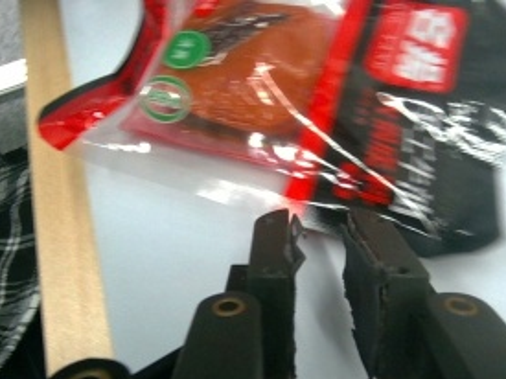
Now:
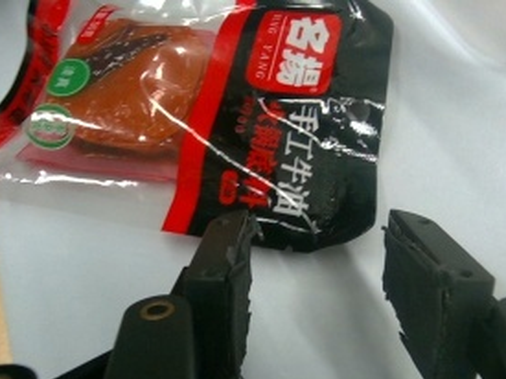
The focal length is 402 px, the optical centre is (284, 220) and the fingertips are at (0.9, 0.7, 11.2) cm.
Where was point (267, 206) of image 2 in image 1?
[384, 205]
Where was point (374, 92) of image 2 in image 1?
[497, 96]
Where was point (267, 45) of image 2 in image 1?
[388, 34]
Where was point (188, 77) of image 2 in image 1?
[307, 61]
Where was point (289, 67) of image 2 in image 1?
[410, 60]
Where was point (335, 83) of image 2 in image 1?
[457, 82]
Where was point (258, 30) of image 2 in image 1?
[378, 18]
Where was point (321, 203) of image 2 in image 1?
[439, 207]
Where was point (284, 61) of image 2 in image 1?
[404, 54]
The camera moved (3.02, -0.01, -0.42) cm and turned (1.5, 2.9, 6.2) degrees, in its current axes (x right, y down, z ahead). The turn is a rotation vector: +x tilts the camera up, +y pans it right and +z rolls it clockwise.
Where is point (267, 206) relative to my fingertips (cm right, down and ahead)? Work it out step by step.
Same point in image 1: (384, 205)
Lens distortion: small
With the camera's turn undone = (384, 205) rotated by (-1.5, -2.9, -6.2) degrees = (361, 206)
Disparity in x = 361 − 267 = 94 px
Pixels from centre = 361 − 284 = 77 px
Depth = (focal length × move right − pixels from centre × move ahead) ÷ disparity = (402 × 3.02 − 77 × (-0.42)) ÷ 94 = (1214.04 − (-32.34)) ÷ 94 = 1246.38 ÷ 94 = 13.3 cm
Right of the camera = (x − centre x) × depth ÷ focal length = (267 − 284) × 13.3 ÷ 402 = -0.6 cm
Down from the camera = (y − centre y) × depth ÷ focal length = (206 − 220) × 13.3 ÷ 402 = -0.5 cm
Offset = (right, down, depth) − fingertips = (-0.6, -0.5, 13.3) − (0.9, 0.7, 11.2) = (-1.5, -1.2, 2.1) cm
If I closed now, would that point be between the fingertips? no
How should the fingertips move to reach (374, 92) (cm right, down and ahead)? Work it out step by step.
Same point in image 1: (497, 96)
Lens distortion: small
With the camera's turn undone = (497, 96) rotated by (-1.5, -2.9, -6.2) degrees = (457, 90)
Disparity in x = 457 − 374 = 83 px
Pixels from centre = 457 − 284 = 173 px
Depth = (focal length × move right − pixels from centre × move ahead) ÷ disparity = (402 × 3.02 − 173 × (-0.42)) ÷ 83 = (1214.04 − (-72.66)) ÷ 83 = 1286.7 ÷ 83 = 15.5 cm
Right of the camera = (x − centre x) × depth ÷ focal length = (374 − 284) × 15.5 ÷ 402 = 3.5 cm
Down from the camera = (y − centre y) × depth ÷ focal length = (92 − 220) × 15.5 ÷ 402 = -4.9 cm
Offset = (right, down, depth) − fingertips = (3.5, -4.9, 15.5) − (0.9, 0.7, 11.2) = (2.6, -5.6, 4.3) cm
If I closed now, would that point be between the fingertips? no
